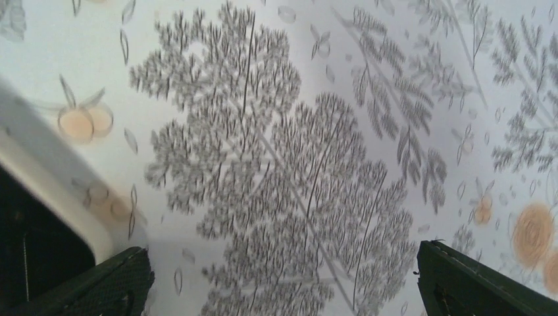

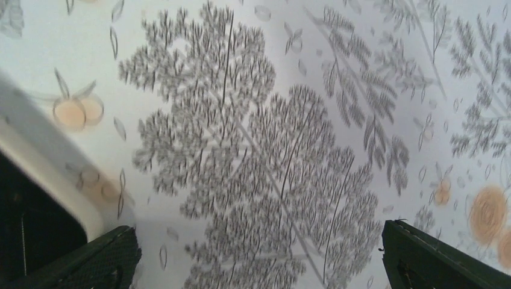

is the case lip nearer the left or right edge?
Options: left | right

left

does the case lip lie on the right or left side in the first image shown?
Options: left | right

left

